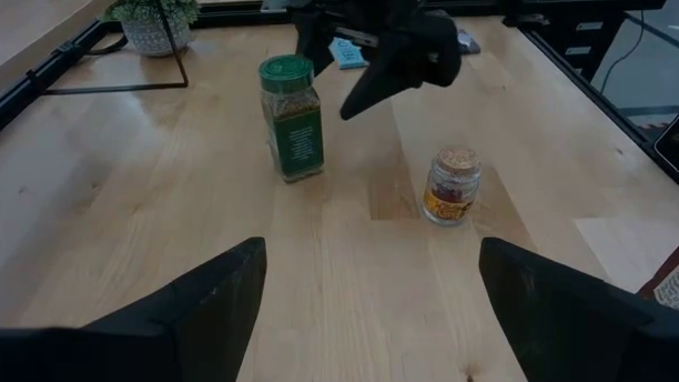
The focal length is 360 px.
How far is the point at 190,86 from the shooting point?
1.593 ft

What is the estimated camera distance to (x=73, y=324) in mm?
245

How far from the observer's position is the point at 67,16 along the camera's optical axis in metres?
0.279

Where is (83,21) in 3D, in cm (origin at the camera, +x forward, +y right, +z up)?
(29.2, -20.8, 13.8)

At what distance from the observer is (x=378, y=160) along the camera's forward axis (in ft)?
1.184

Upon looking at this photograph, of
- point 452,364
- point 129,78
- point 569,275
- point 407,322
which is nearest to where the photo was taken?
point 569,275

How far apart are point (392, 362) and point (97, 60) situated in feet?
1.995

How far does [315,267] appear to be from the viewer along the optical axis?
0.893 feet

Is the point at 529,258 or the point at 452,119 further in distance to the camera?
the point at 452,119

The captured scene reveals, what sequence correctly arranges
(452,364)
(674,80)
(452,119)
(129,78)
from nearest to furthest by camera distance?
(452,364) < (452,119) < (129,78) < (674,80)

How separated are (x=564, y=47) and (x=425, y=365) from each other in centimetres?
68.6

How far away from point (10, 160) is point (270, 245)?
0.317 m

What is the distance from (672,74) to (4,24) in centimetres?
287.2

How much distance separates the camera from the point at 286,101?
28.0 cm

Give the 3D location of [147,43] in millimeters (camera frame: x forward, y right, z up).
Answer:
(534, -286, 219)

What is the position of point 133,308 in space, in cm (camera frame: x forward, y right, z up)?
(6.6, -3.8, -2.2)

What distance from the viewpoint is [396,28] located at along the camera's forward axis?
0.920ft

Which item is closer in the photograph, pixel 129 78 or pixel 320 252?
pixel 320 252

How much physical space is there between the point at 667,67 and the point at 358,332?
111.61 inches

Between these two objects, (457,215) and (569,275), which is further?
(457,215)

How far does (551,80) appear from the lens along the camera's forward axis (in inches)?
18.33

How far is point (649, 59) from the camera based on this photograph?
2.192 metres

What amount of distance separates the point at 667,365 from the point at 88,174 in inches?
17.02
